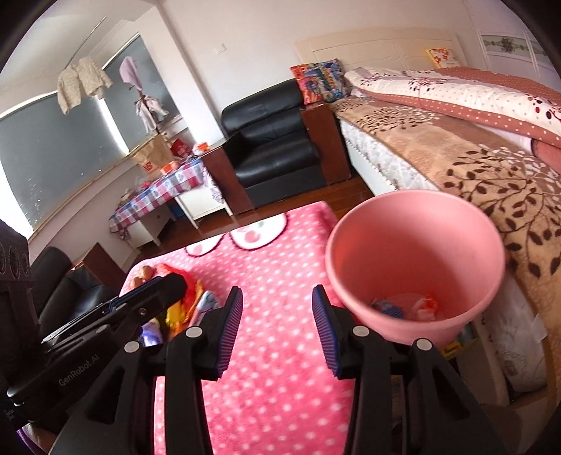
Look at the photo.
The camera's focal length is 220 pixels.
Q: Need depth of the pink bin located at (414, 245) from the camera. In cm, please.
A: 31.0
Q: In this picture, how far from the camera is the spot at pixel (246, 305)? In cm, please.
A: 28.8
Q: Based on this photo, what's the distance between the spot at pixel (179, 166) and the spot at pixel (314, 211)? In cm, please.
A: 157.2
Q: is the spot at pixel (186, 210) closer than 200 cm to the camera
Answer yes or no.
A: yes
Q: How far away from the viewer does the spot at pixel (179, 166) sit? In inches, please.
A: 61.5
